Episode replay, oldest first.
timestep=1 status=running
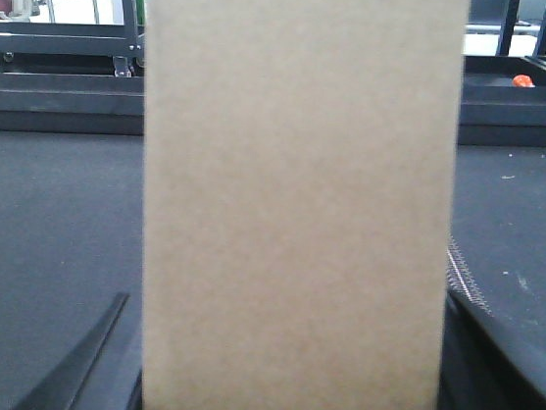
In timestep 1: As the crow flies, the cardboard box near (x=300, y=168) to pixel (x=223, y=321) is 2.9 cm.
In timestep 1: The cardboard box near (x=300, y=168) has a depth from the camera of 7.5 cm.
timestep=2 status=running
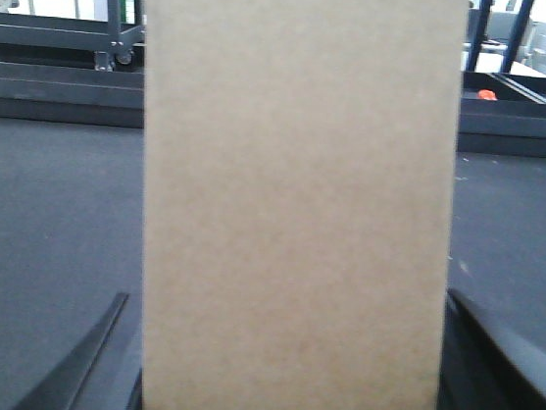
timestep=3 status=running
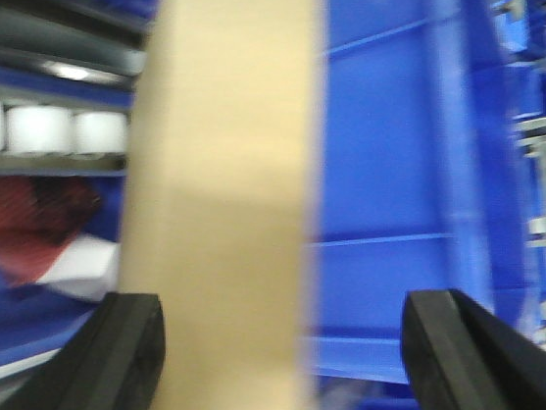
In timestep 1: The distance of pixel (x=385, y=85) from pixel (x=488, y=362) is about 4.9 cm.
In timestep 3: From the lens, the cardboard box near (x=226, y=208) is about 15.5 cm away.
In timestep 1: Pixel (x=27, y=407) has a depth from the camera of 7.1 cm.
